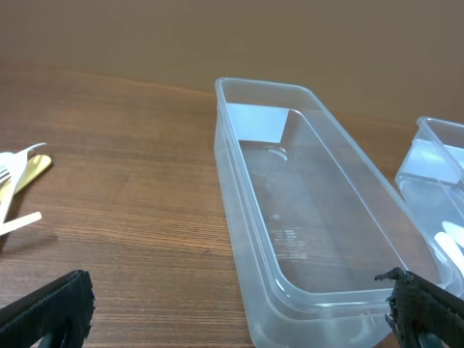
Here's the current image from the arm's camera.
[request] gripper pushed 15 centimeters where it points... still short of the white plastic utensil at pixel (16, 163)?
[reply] yes
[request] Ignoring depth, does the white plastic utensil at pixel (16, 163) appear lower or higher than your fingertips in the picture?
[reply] higher
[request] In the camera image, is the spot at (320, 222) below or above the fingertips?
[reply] above
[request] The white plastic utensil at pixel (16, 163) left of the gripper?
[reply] yes
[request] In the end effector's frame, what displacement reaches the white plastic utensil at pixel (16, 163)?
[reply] 23.9 centimeters left, 6.1 centimeters down, 22.8 centimeters forward
